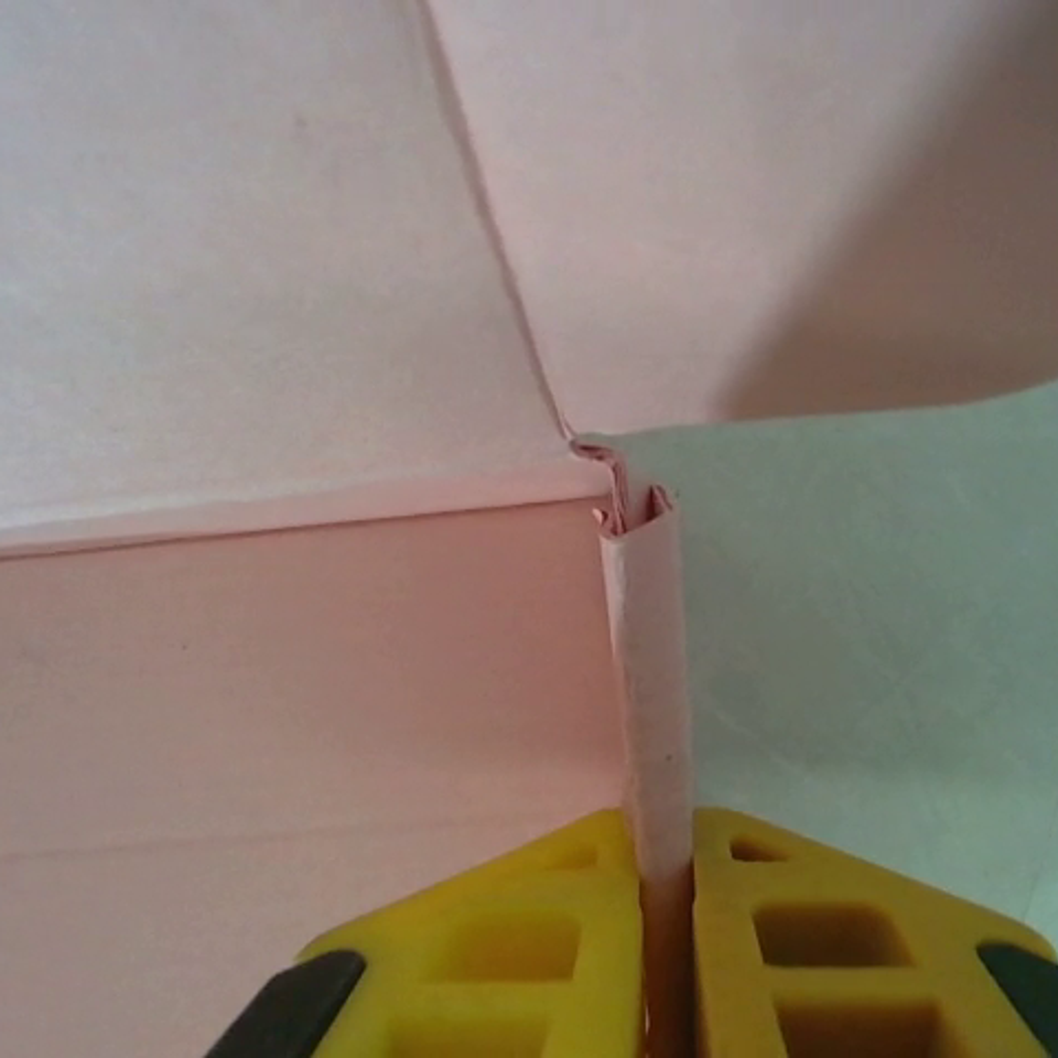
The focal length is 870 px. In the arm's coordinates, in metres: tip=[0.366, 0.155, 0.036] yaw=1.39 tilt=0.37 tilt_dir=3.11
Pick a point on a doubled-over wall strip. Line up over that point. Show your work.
Doubled-over wall strip: at (646, 664)
Where the gripper would land: (676, 777)
Error right in the image ≈ 0.000 m
Error up in the image ≈ 0.024 m
Image right, in the arm's axes = (cos(yaw), sin(yaw)) = (cos(1.39), sin(1.39)) = (0.180, 0.984)
Image up, in the arm's axes = (-sin(yaw), cos(yaw)) = (-0.984, 0.180)
Move = error right × image right + error up × image up = 0.000 × (0.180, 0.984) + 0.024 × (-0.984, 0.180) = (-0.024, 0.004) m
New position = tip + move = (0.366, 0.155) + (-0.024, 0.004) = (0.342, 0.159) m
Length of the move = √((-0.024)² + 0.004²) = 0.024 m
Already lined up (within 0.02 m)? 0.024 ≥ 0.02, so no
